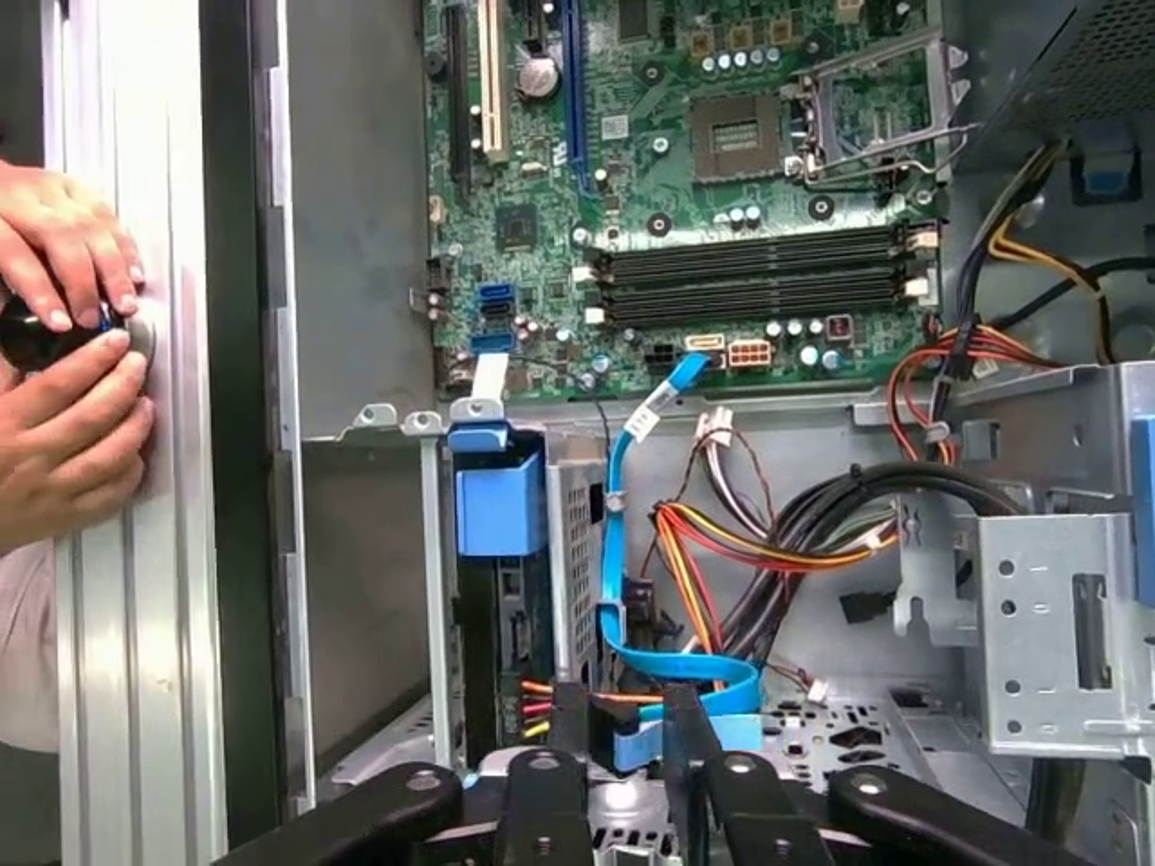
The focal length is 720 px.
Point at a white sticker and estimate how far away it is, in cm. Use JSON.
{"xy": [616, 127], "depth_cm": 35.3}
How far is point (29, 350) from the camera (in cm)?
40.4
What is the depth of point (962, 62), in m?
0.290
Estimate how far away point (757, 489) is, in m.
0.345
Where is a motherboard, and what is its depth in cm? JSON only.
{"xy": [668, 179], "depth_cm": 34.7}
